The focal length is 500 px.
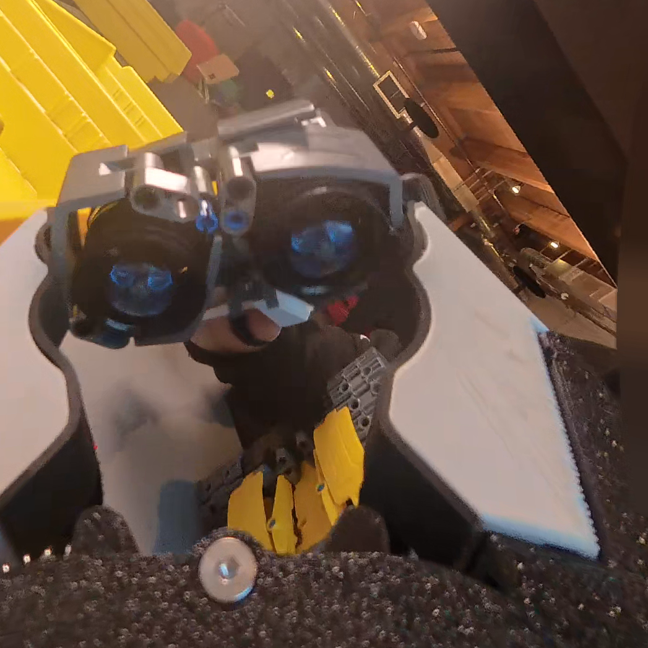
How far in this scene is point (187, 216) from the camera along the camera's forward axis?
0.331ft

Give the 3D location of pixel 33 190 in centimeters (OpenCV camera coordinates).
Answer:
(-24.5, -11.4, 37.6)

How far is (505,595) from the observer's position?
0.06 meters

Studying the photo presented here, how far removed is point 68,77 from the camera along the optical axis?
14.33 inches

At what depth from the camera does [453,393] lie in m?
0.08

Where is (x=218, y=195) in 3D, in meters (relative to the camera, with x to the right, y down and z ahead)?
(-0.024, -0.029, 0.106)

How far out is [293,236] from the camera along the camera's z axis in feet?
0.37

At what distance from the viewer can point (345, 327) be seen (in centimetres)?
88.0

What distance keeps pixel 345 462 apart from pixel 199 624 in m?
0.22

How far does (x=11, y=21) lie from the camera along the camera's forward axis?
350 mm

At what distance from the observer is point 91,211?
10.2cm

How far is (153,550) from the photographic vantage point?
275 mm

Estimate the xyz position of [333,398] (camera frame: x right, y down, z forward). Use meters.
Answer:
(0.003, 0.042, 0.323)
